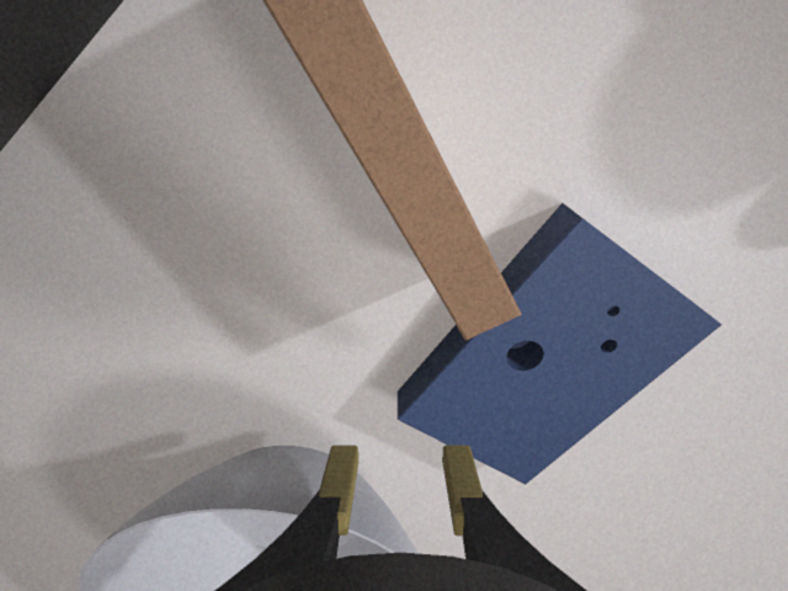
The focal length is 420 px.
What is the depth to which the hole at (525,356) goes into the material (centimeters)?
1.5 cm.

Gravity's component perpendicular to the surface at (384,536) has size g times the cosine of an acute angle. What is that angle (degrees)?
74 deg.

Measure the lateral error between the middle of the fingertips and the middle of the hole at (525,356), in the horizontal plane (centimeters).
4.8 cm.

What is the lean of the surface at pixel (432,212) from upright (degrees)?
90 deg.

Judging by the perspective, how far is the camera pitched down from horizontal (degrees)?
62 deg.

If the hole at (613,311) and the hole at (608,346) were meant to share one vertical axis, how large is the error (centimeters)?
1.5 cm.

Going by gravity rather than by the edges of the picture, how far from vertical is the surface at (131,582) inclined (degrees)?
27 deg.

